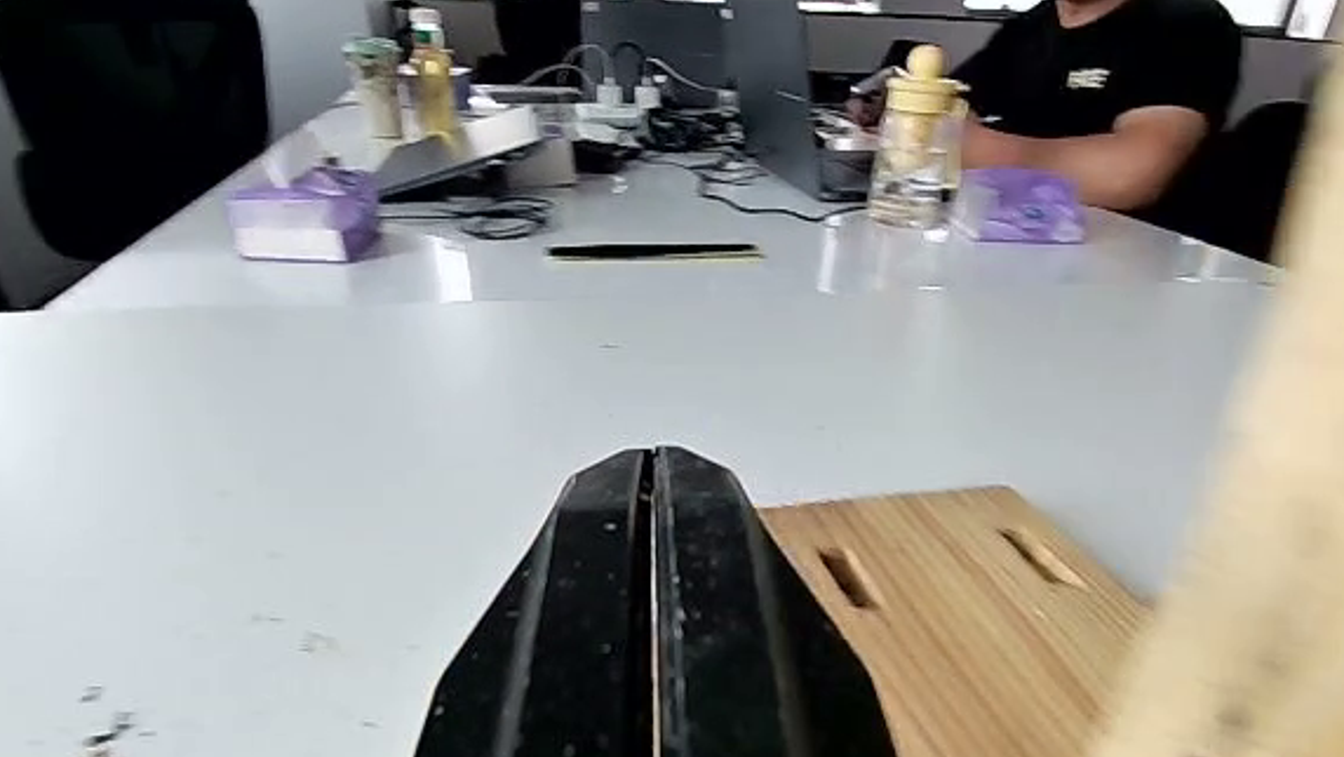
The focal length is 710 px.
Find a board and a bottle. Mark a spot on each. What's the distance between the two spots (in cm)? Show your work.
Board: at (992, 635), depth ≈ 26.4 cm
Bottle: at (919, 165), depth ≈ 82.4 cm
Gap across the image ≈ 42.3 cm
Depth gap = 82.4 − 26.4 = 56.0 cm
Distance = √(gap across the image² + depth gap²) = √(42.3² + 56.0²) = 70.2 cm
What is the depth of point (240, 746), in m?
0.236
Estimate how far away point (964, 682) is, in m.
0.244
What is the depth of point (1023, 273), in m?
0.711
